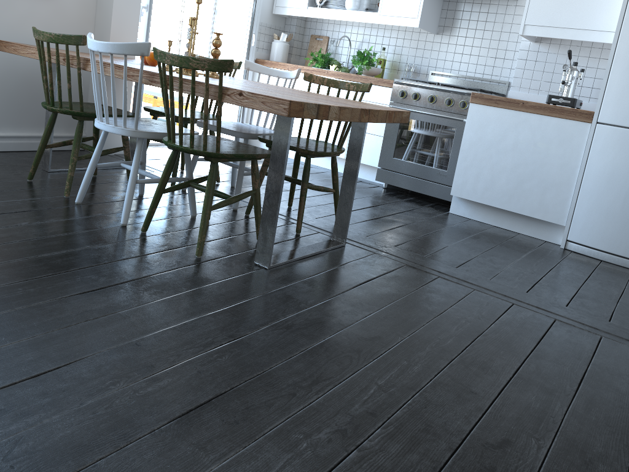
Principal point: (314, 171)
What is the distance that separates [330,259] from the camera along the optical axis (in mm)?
2519

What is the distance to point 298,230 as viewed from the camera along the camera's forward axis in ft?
9.21

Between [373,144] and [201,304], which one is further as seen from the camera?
[373,144]

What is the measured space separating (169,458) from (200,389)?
9.7 inches

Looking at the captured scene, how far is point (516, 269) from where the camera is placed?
9.31 ft

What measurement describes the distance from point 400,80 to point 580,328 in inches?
97.4

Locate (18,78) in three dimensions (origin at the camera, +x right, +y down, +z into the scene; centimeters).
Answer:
(-193, -60, 352)

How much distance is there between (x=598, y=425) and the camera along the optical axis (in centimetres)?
151

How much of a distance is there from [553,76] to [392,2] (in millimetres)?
1422

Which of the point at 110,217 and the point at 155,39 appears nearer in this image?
the point at 110,217

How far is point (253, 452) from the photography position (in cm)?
118

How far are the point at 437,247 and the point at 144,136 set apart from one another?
1.65 m

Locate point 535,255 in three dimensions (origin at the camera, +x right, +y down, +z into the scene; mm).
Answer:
(1296, 492, 3174)

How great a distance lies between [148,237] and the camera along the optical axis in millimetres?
2400

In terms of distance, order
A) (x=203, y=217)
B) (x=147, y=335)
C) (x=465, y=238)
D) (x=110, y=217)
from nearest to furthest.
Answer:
(x=147, y=335)
(x=203, y=217)
(x=110, y=217)
(x=465, y=238)

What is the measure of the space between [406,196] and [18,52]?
9.29 ft

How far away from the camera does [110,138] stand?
13.0 feet

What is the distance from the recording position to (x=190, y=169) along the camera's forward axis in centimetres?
274

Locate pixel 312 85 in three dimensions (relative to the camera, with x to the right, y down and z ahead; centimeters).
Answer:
(-1, -78, 491)

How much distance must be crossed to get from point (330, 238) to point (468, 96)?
1765 mm

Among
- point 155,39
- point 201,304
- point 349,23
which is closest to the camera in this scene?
point 201,304

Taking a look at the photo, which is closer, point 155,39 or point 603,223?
point 603,223

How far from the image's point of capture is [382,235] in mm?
3068
